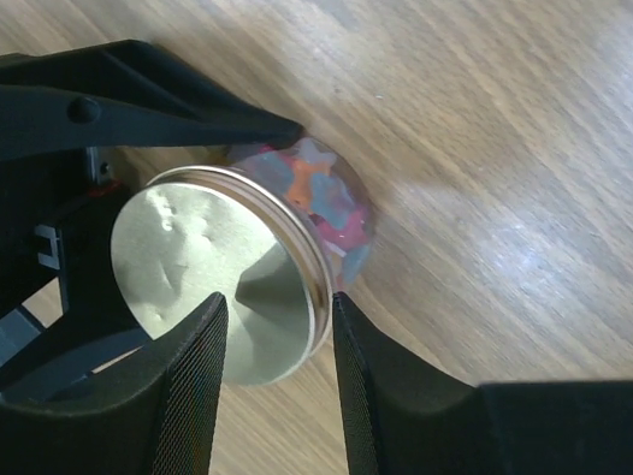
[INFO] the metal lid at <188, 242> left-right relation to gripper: left
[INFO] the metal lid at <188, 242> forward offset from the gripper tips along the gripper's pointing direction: 2 cm
